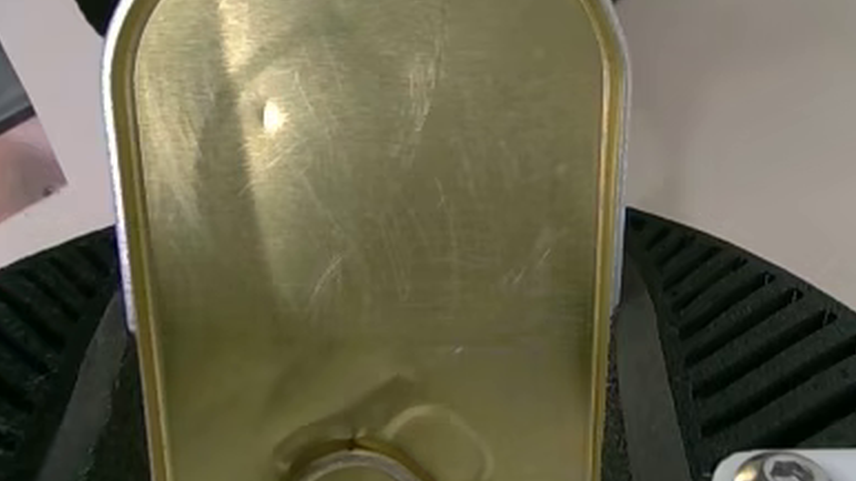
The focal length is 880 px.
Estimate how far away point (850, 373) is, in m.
0.081
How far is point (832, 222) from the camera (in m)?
0.263
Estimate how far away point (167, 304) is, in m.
0.096
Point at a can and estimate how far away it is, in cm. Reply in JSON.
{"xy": [369, 111], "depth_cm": 9.5}
